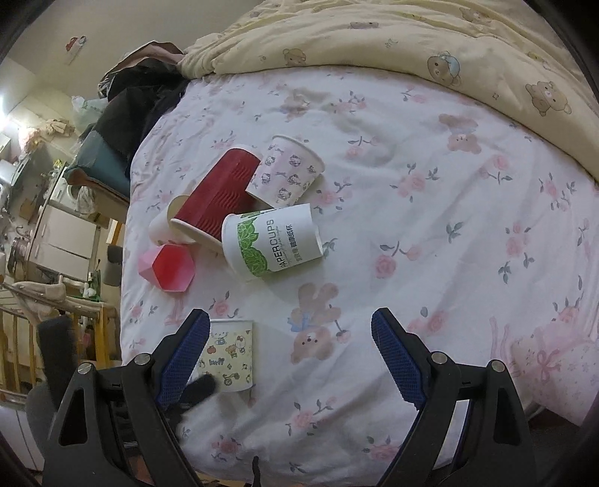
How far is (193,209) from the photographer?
23.3cm

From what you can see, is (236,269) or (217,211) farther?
(217,211)

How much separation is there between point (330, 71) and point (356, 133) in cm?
17.6

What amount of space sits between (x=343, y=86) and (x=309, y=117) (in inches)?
2.99

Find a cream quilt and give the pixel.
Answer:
(411, 33)

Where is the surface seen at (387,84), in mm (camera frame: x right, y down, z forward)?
(141, -240, 248)

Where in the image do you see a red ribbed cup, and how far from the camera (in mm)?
(221,202), 242 mm

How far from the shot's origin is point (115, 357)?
1184 millimetres

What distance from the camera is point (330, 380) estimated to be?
17.7 cm

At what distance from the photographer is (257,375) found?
0.700 feet

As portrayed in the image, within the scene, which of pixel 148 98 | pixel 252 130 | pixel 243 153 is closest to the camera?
pixel 243 153

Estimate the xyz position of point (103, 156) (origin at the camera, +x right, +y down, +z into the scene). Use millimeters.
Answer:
(-534, -265, 454)

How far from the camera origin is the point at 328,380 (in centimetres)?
17.7

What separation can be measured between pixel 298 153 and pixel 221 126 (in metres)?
0.291

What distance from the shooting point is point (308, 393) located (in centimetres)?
18.0

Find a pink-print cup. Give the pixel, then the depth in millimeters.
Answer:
[288,172], 223 millimeters

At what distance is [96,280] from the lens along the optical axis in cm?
166.3

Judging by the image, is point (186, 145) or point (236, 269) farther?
point (186, 145)

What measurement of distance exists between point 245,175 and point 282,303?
15.4 centimetres

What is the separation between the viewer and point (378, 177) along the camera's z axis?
22.9 cm
